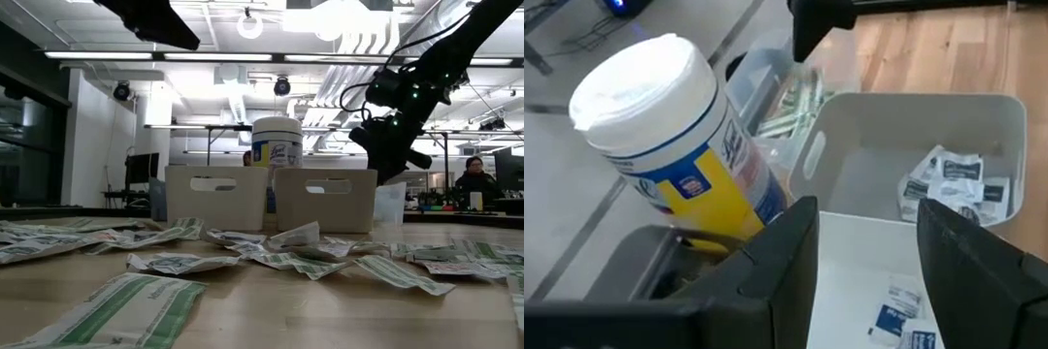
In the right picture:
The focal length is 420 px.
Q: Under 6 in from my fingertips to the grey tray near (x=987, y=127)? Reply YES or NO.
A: NO
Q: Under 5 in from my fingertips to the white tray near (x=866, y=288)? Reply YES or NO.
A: NO
